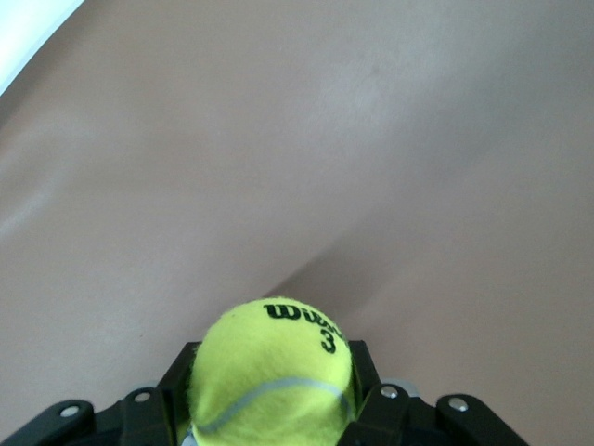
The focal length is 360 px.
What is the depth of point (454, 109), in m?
0.413
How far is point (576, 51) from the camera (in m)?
0.407
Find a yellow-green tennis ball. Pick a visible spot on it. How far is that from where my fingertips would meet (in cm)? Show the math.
Where the fingertips would meet: pixel (275, 355), depth ≈ 16.4 cm
Yellow-green tennis ball: pixel (271, 380), depth ≈ 10.9 cm
Ahead = object depth - fingertip depth = 10.9 - 16.4 = -5.5 cm
Right of the fingertips ≈ 0.2 cm
Down from the fingertips ≈ -1.2 cm
Straight-line distance = sqrt(ahead^2 + right^2 + down^2) = sqrt((-5.5)^2 + 0.2^2 + (-1.2)^2) = 5.6 cm
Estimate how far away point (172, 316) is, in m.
0.436
